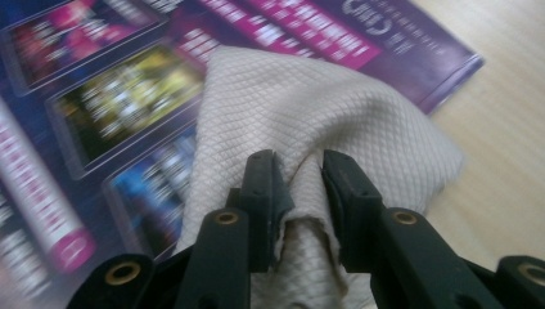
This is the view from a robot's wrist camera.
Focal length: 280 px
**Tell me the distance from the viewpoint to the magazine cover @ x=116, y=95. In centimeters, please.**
12 cm

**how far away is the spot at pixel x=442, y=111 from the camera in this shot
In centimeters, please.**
15 cm

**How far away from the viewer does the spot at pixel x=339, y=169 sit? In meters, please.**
0.08 m

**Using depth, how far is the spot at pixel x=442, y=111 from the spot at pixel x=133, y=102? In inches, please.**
6 in

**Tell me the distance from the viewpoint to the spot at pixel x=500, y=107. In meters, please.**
0.15 m

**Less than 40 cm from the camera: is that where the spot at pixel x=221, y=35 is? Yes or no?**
yes

